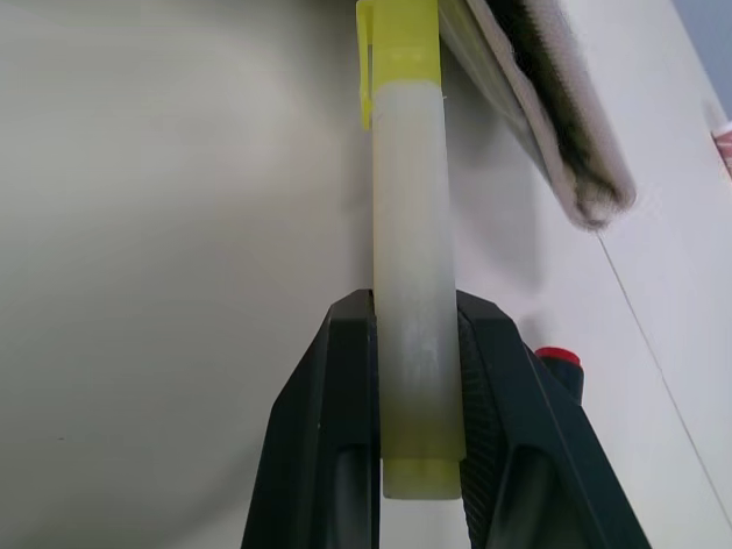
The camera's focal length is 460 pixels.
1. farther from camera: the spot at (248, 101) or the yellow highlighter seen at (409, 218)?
the spot at (248, 101)
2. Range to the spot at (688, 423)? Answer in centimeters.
about 24.2 centimeters
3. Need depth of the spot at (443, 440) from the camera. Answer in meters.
about 0.072 meters
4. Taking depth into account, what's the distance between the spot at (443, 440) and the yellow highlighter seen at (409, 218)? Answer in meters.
about 0.039 meters
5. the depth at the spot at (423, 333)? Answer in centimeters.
about 7.7 centimeters
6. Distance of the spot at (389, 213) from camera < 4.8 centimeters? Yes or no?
no
